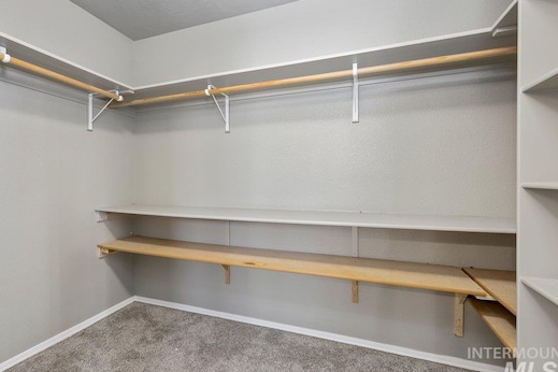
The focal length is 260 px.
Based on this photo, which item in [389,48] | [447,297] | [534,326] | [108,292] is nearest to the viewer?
[534,326]

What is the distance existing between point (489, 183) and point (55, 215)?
2895mm

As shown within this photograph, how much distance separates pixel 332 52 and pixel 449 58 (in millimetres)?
742

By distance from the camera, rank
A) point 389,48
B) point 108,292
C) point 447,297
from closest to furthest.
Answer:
point 389,48, point 447,297, point 108,292

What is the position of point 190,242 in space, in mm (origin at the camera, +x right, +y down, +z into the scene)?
(-796, 499, 2277)

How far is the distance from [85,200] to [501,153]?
291cm

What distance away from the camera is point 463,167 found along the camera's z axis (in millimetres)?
1754

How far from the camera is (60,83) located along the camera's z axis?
1.77 meters

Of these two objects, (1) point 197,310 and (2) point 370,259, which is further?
(1) point 197,310

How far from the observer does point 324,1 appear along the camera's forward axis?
1931 millimetres

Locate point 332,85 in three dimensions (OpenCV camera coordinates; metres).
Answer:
(0.37, -0.72, 1.91)

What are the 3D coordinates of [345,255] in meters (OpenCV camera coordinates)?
(0.47, 0.50, 1.96)

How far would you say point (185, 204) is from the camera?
2323 mm

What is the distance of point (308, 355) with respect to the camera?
1.80 meters

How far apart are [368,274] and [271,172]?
0.98 meters

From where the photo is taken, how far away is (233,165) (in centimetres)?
218

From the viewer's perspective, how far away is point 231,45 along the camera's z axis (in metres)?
2.15

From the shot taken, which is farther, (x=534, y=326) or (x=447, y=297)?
(x=447, y=297)

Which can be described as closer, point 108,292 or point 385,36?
point 385,36

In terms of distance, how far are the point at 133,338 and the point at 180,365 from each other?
511 millimetres

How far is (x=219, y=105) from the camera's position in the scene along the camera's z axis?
86.7 inches

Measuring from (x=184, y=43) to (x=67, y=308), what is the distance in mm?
2351

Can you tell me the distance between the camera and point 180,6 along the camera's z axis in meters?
1.95
